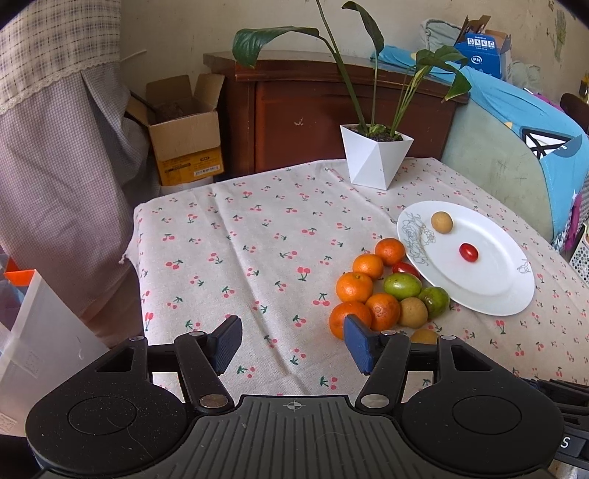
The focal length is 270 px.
the spot at pixel 358,469 range from camera	4 cm
camera-to-spot at pixel 155,219 distance	31 cm
the spot at pixel 471,193 to the spot at pixel 532,272 depth separation	17 cm
distant one of the spot at pixel 249,386, the spot at pixel 143,118	the spot at pixel 143,118
the spot at pixel 230,74 z-depth	37 cm
distance the spot at pixel 471,193 to the spot at pixel 249,386	50 cm
